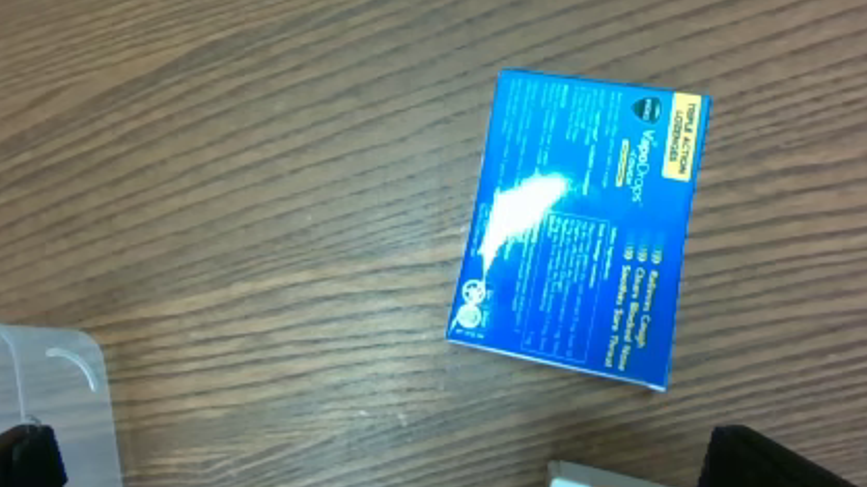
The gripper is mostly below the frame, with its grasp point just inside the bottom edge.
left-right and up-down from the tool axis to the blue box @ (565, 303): right by 7.3 cm; down by 6.6 cm
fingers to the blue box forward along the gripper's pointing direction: 14.9 cm
